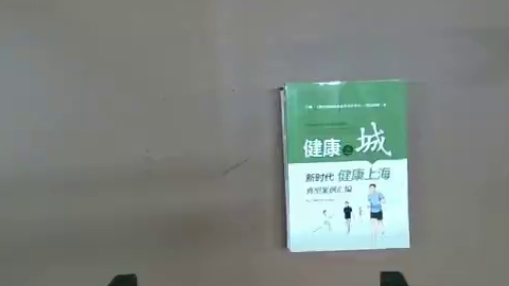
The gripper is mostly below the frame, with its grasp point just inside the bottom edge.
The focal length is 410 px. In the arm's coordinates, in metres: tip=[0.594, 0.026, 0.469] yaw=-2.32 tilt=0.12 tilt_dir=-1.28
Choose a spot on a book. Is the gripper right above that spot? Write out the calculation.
Book: at (344, 128)
Going straight down, the gripper lands at: (263, 162)
Error right in the picture: about 0.114 m
Error up in the picture: about 0.050 m
Picture right, in the arm's axes = (cos(yaw), sin(yaw)) = (cos(-2.32), sin(-2.32)) = (-0.681, -0.732)
Picture up, in the arm's axes = (-sin(yaw), cos(yaw)) = (0.732, -0.681)
Move = error right * picture right + error up * picture up = 0.114 * (-0.681, -0.732) + 0.050 * (0.732, -0.681) = (-0.041, -0.117) m
Target = tip + move = (0.594, 0.026) + (-0.041, -0.117) = (0.553, -0.091) m
Distance to move = sqrt((-0.041)^2 + (-0.117)^2) = 0.124 m
Lined up (within 0.02 m)? 0.124 >= 0.02, so no
